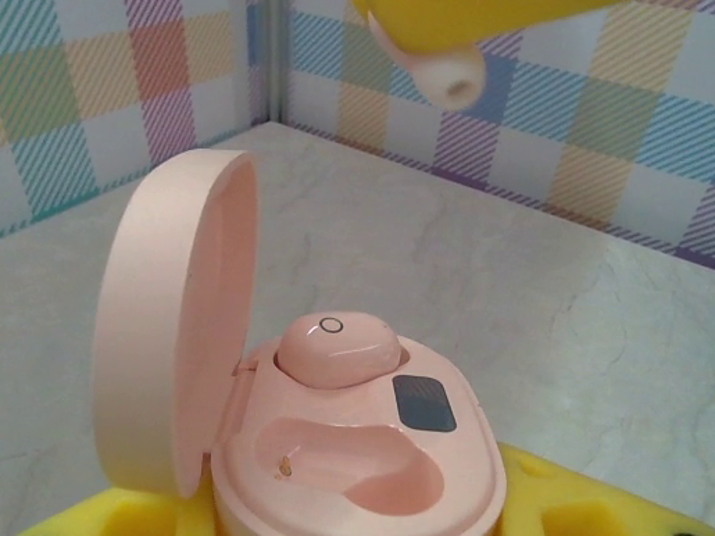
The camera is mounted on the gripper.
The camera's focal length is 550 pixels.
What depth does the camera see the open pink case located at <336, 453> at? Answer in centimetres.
7.1

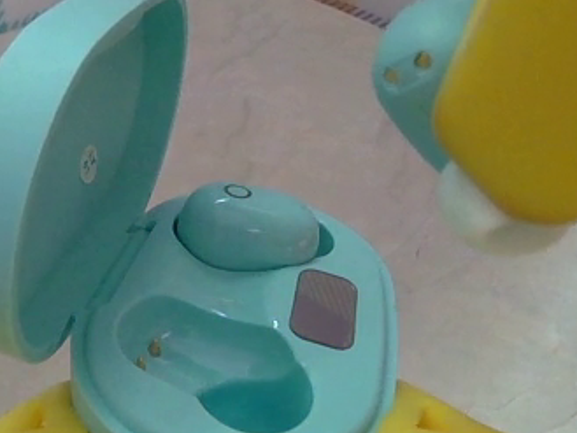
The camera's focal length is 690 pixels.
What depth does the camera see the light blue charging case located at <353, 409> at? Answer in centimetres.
7.8

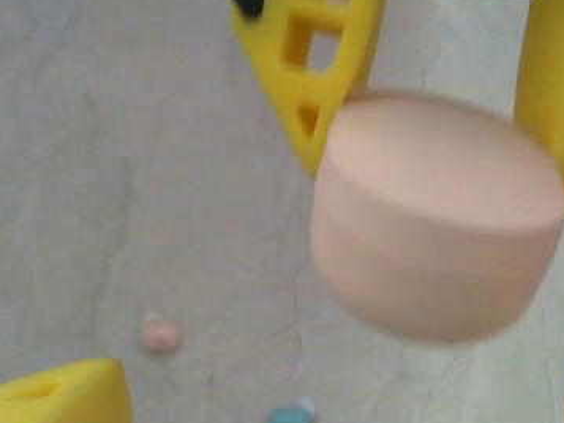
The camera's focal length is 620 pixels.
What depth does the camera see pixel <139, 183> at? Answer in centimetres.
46.3

